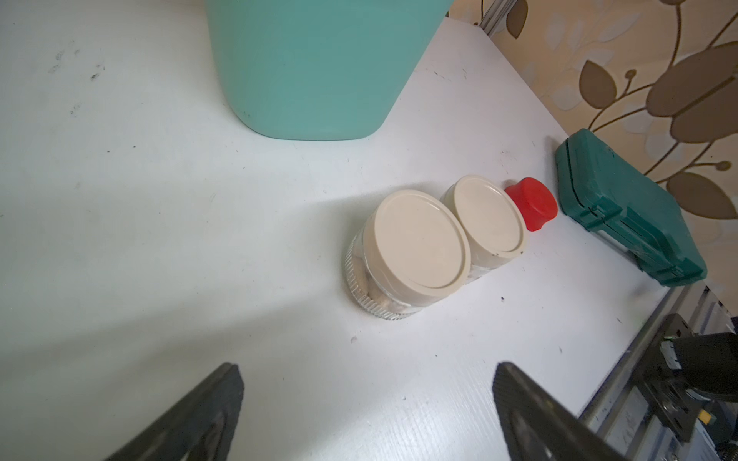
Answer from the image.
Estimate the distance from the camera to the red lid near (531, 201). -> 34.2 centimeters
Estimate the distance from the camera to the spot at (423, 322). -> 23.4 centimeters
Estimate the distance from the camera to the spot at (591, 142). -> 45.2 centimeters
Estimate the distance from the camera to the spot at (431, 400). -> 20.5 centimeters
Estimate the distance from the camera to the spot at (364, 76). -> 22.8 centimeters
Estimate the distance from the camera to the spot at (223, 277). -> 18.8 centimeters
